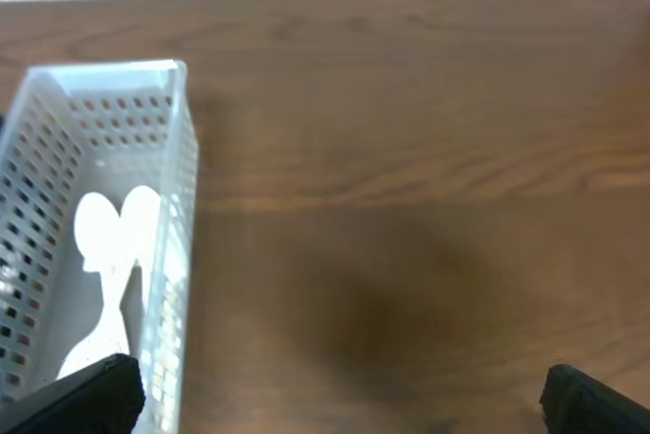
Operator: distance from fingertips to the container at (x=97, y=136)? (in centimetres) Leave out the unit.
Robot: 38.1
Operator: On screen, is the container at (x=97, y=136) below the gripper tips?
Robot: no
